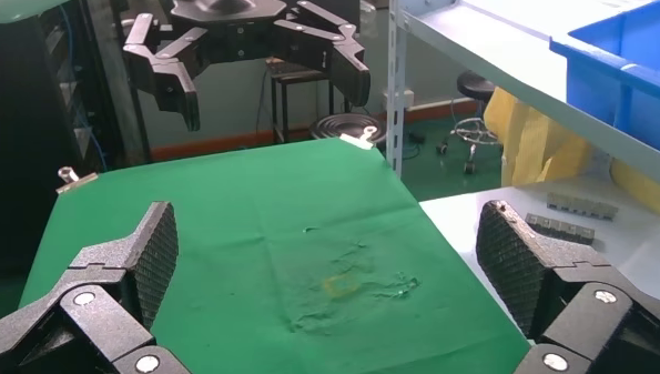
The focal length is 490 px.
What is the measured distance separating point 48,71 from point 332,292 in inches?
53.96

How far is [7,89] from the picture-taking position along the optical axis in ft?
4.92

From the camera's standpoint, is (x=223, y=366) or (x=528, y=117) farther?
(x=528, y=117)

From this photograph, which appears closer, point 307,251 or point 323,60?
point 323,60

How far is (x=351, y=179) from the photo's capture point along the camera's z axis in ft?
2.80

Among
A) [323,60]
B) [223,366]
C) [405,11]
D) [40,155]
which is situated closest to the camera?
[323,60]

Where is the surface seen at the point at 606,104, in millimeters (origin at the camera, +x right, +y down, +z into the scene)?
(217, -65, 392)

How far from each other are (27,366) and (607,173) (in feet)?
3.70

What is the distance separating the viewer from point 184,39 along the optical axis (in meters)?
0.29

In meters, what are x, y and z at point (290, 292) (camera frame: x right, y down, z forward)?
(-0.053, 0.137, 0.630)

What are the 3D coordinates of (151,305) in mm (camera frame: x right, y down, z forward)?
(-46, 31, 123)

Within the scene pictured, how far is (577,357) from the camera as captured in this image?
83mm

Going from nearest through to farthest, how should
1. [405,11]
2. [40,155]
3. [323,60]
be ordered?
[323,60]
[405,11]
[40,155]

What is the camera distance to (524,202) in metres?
0.96

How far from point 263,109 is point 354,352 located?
6.893 feet

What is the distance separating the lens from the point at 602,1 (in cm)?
61.5

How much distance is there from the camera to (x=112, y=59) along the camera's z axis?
210.0 cm

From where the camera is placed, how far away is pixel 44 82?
1524 mm

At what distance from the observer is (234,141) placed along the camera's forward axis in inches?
101.22

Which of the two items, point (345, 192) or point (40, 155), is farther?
point (40, 155)

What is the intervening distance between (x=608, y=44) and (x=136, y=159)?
226.2 cm

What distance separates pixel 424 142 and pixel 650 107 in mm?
2298

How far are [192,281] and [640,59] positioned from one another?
559 mm
